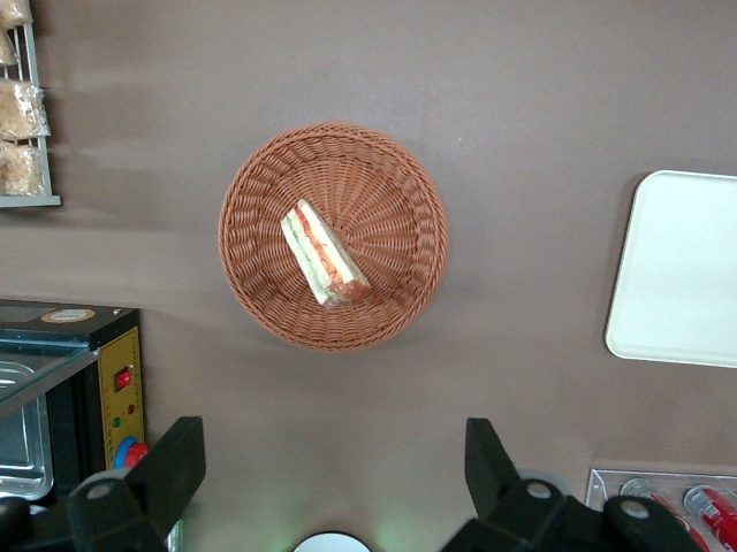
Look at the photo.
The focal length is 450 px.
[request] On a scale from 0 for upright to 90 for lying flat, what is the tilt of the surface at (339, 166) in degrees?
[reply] 89
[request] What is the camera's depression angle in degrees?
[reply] 78
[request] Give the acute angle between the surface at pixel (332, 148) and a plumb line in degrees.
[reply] 35
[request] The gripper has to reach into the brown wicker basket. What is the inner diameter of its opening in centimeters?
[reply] 27
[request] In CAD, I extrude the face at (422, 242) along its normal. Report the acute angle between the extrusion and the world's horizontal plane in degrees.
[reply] 35
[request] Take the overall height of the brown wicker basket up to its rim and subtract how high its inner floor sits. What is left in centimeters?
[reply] 4
